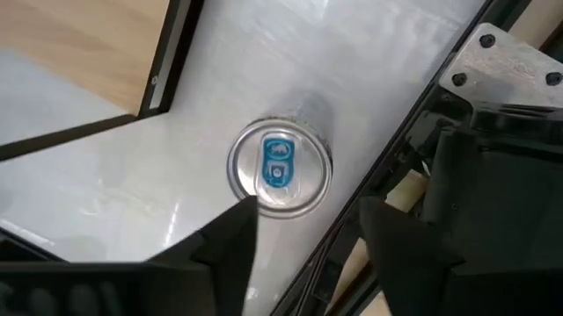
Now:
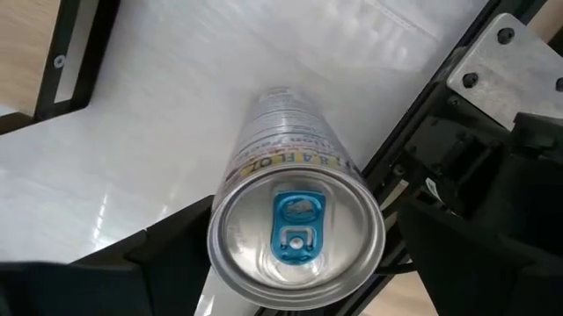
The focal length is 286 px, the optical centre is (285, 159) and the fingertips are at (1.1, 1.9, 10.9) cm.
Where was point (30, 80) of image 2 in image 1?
[137, 92]
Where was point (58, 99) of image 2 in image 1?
[151, 106]
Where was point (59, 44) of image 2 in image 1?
[155, 67]
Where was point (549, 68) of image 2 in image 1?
[534, 64]
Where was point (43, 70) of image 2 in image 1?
[145, 86]
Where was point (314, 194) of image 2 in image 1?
[287, 141]
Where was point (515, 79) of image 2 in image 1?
[502, 76]
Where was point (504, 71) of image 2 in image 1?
[490, 70]
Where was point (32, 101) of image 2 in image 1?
[138, 106]
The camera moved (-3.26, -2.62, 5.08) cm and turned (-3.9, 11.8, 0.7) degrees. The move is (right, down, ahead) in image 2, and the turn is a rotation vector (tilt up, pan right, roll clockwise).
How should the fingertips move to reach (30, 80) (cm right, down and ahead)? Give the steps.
Match in image 1: (137, 92)
Lens distortion: small
Without the rotation = (137, 92) rotated by (3.9, -11.8, -0.7) degrees = (47, 62)
Shift in y = 62 - 80 = -18 px
Pixels from centre = 62 - 159 = -97 px
Depth = (focal length × move down - pixels from centre × move ahead) / shift = (286 × (-2.62) - (-97) × 5.08) / (-18) = (-749.32 - (-492.76)) / (-18) = -256.56 / (-18) = 14.3 cm
Right of the camera ≈ -12.9 cm
Down from the camera ≈ -4.0 cm
Offset = (right, down, depth) - fingertips = (-12.9, -4.0, 14.3) - (1.1, 1.9, 10.9) = (-14.0, -5.9, 3.4) cm
Is that point where the fingertips would close? no
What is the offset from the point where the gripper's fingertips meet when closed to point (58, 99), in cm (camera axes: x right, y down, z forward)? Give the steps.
Match in image 1: (151, 106)
Lens distortion: small
Without the rotation = (151, 106) rotated by (3.9, -11.8, -0.7) degrees = (66, 79)
Shift in y = 79 - 99 = -20 px
Pixels from centre = 79 - 159 = -80 px
Depth = (focal length × move down - pixels from centre × move ahead) / shift = (286 × (-2.62) - (-80) × 5.08) / (-20) = (-749.32 - (-406.4)) / (-20) = -342.92 / (-20) = 17.1 cm
Right of the camera ≈ -13.8 cm
Down from the camera ≈ -3.7 cm
Offset = (right, down, depth) - fingertips = (-13.8, -3.7, 17.1) - (1.1, 1.9, 10.9) = (-14.9, -5.6, 6.2) cm
Is that point where the fingertips would close? no
